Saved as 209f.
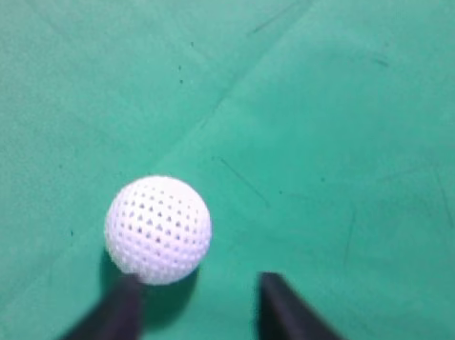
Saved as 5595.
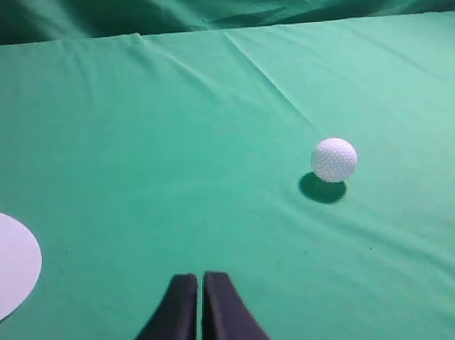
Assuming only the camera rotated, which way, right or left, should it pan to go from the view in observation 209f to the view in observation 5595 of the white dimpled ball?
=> Left
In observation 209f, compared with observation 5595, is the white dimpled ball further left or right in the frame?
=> Left
